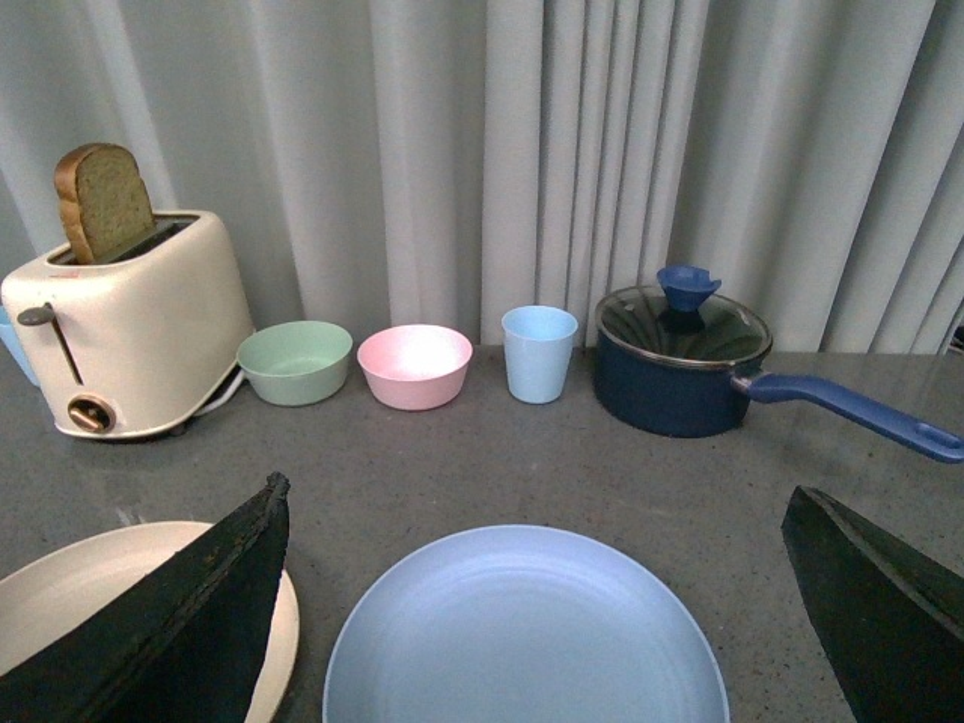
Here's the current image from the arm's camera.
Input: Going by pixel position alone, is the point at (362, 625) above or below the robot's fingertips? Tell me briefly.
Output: The point at (362, 625) appears below the robot's fingertips in the 2D image.
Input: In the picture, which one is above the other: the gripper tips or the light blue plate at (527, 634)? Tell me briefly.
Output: The gripper tips appear above the light blue plate at (527, 634) in the picture.
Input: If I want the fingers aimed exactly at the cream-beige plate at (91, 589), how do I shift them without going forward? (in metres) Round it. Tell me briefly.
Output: I'd say 0.27 m to the left and 0.25 m down.
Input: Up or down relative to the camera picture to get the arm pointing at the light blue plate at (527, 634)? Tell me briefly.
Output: Down, in the image.
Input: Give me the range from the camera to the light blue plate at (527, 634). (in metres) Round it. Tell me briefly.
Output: About 0.38 m.
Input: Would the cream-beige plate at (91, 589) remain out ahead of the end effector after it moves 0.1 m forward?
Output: yes
